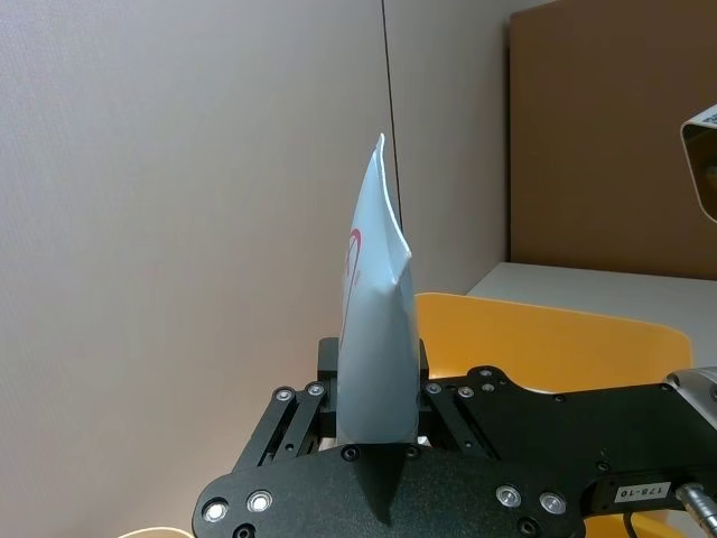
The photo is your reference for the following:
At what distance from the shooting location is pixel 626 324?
44.8cm

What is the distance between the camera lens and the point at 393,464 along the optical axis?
0.123 metres

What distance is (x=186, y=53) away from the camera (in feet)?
1.116

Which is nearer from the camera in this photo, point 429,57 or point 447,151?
point 429,57

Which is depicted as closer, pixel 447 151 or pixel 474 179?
pixel 447 151

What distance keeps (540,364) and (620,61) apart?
58.1 cm

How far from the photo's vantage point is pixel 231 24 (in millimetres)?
370

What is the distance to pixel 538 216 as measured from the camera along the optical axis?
3.073ft

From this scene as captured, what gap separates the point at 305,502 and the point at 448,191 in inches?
26.75

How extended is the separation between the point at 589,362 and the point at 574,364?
0.056ft

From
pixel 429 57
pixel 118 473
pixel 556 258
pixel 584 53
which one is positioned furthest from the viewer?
pixel 556 258

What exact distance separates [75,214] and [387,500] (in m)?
0.280

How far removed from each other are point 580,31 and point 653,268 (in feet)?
1.499

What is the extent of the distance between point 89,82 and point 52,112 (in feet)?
0.107

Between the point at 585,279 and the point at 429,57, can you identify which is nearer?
the point at 429,57

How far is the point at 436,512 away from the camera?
0.359ft

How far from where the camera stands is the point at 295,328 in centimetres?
47.5

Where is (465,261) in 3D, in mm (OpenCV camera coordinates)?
(206, -18, 840)

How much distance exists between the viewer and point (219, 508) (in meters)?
0.119

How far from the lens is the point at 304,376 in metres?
0.493

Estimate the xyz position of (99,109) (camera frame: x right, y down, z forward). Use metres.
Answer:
(-0.174, -0.109, 0.295)

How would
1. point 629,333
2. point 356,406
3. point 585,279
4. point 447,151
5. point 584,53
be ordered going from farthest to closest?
1. point 585,279
2. point 584,53
3. point 447,151
4. point 629,333
5. point 356,406

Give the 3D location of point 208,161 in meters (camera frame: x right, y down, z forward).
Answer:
(-0.124, -0.092, 0.368)
